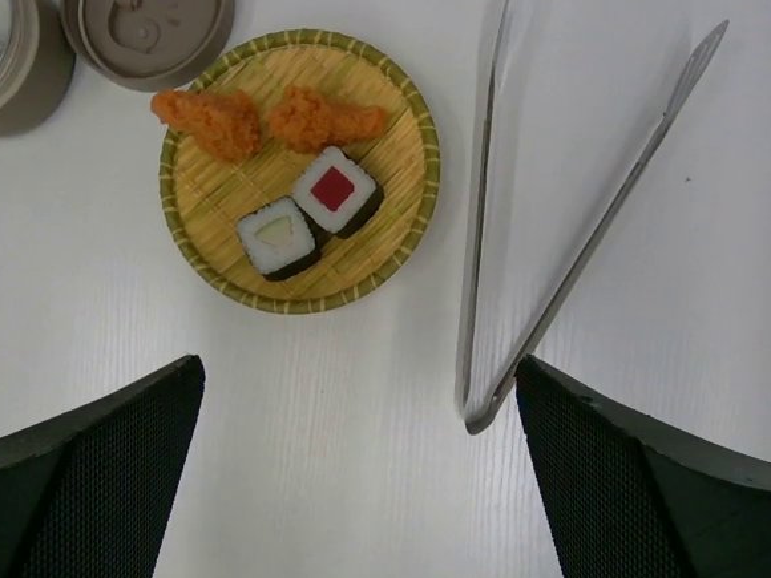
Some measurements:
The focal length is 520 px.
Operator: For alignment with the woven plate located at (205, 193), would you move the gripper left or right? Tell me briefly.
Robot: The woven plate lies to the gripper's left.
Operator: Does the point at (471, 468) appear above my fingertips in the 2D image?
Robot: No.
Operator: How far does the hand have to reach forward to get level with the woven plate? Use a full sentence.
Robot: The forward distance from the fingertips along the gripper's pointing direction to the woven plate is 18.5 centimeters.
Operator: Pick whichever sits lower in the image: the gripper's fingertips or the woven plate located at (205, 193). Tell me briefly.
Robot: The gripper's fingertips are lower in the image.
